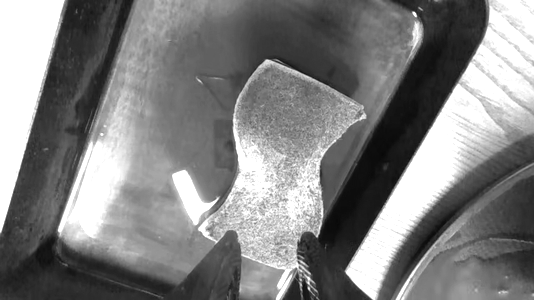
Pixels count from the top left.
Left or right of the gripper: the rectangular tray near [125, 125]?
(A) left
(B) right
(A)

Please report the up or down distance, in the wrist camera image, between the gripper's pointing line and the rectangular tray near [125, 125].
Up 0.4 inches

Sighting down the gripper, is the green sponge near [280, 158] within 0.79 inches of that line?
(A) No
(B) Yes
(B)

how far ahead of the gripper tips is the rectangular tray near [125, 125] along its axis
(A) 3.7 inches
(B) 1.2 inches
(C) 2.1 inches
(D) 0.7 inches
(A)

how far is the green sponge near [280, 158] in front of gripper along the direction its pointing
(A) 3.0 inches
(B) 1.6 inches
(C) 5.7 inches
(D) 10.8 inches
(A)

